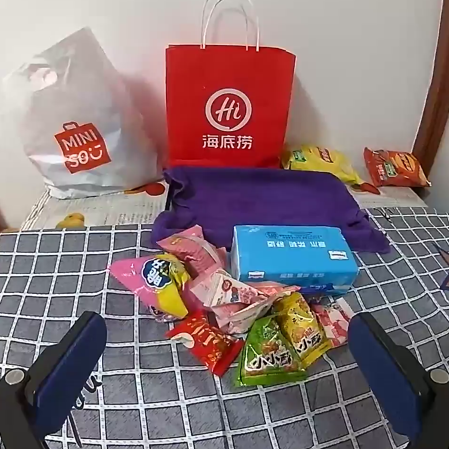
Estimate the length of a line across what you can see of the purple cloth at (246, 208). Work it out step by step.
Actual span ≈ 34.6 cm
Endpoints: (167, 206), (364, 212)
Apparent span = √((364 − 167)² + (212 − 206)²) = 197 px
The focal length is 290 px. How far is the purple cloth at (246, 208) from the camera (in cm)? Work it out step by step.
Depth = focal length × actual span / apparent span = 290 × 34.6 / 197 = 50.9 cm
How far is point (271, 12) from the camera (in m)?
0.471
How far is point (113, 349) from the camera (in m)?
0.294
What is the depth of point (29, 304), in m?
0.321
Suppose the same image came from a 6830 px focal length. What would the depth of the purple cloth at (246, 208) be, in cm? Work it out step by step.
Depth = focal length × actual span / apparent span = 6830 × 34.6 / 197 = 1199.6 cm
